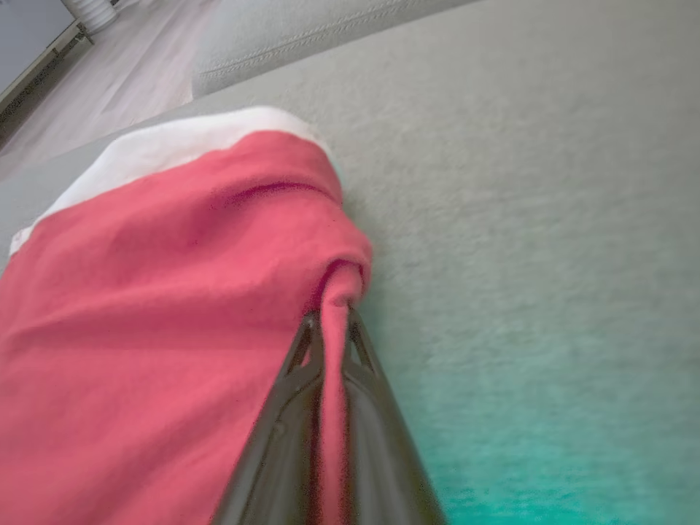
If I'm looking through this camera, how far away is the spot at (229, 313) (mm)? About 102 millimetres from the camera.
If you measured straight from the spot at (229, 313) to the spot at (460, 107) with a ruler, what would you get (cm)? About 13.7 centimetres.
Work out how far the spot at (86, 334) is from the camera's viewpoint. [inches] 4.2 inches, roughly.
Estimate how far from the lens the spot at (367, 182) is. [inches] Its depth is about 6.1 inches.
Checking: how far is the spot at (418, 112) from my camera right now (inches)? Depth: 6.9 inches.
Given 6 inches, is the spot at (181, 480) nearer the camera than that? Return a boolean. true
